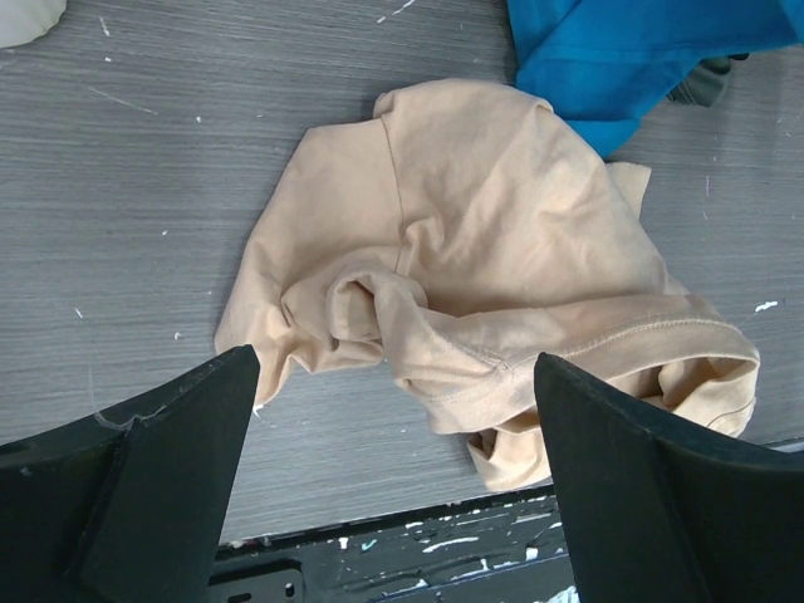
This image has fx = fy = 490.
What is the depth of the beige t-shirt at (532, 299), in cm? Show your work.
True size ≈ 30.2 cm
Opposite edges: (269, 205), (755, 380)
Size in the image = √((755 − 269)² + (380 − 205)²) = 517 px
Distance from the camera = focal length × true size / size in the image = 490 × 30.2 / 517 = 28.6 cm
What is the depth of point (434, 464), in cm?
39.3
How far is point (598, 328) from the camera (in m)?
0.288
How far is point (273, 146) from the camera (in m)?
0.318
